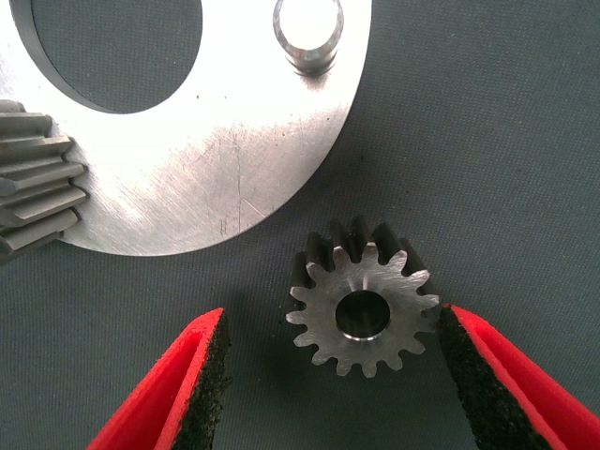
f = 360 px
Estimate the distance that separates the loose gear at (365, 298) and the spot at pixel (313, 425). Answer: From the loose gear at (365, 298) to the spot at pixel (313, 425) it is 0.078 metres.
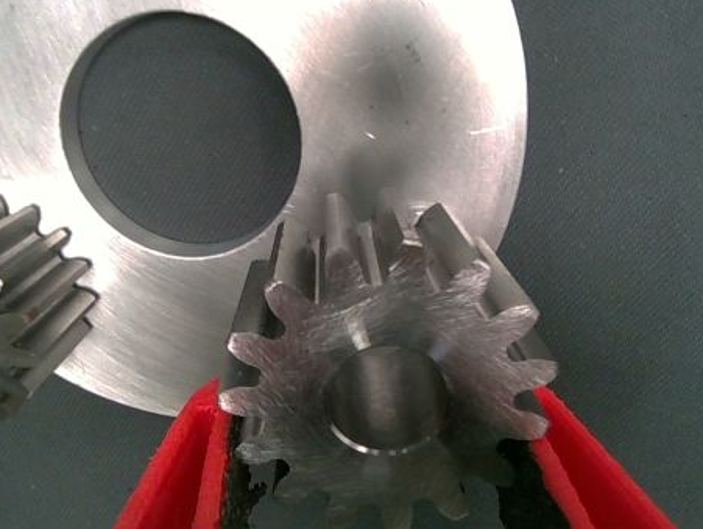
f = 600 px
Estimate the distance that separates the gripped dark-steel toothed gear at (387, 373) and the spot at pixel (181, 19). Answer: From the gripped dark-steel toothed gear at (387, 373) to the spot at pixel (181, 19) it is 0.084 metres.
